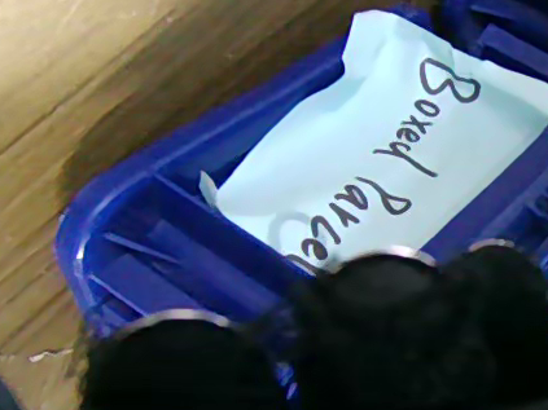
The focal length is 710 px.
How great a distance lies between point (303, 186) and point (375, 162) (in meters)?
0.033

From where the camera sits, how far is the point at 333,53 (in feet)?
1.013

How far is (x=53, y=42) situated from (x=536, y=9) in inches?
8.84

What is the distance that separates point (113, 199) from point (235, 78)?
77 mm

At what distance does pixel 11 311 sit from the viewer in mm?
282

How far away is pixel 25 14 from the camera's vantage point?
229 mm

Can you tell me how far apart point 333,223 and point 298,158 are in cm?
3.4

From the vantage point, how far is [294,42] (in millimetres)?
321

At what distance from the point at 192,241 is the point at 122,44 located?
66 millimetres

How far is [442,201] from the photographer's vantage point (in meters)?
0.273

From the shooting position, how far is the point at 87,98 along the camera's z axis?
0.258 m

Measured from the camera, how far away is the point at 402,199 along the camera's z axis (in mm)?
276

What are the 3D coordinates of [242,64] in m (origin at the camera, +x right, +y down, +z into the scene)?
(-0.009, -0.055, 0.304)

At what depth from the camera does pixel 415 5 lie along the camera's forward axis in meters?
0.376

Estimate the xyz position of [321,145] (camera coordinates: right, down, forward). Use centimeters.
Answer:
(2.0, -2.4, 29.3)

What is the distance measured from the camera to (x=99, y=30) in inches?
9.78

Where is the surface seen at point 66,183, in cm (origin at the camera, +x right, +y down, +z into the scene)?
(-6.5, -0.6, 27.0)

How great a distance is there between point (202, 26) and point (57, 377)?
151mm
